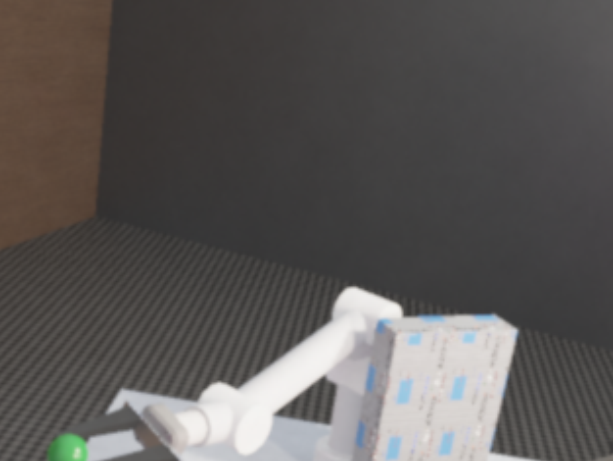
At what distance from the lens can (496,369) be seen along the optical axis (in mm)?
1486

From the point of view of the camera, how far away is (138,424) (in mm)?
1238

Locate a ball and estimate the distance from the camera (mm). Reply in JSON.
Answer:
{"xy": [67, 454], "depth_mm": 1109}

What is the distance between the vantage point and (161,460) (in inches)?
46.71

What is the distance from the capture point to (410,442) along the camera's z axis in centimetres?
146.2

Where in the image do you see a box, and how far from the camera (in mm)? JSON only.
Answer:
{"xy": [429, 410], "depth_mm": 1459}

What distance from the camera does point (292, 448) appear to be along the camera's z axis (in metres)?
1.625

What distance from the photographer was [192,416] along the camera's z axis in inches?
49.99

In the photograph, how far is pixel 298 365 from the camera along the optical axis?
4.595 feet
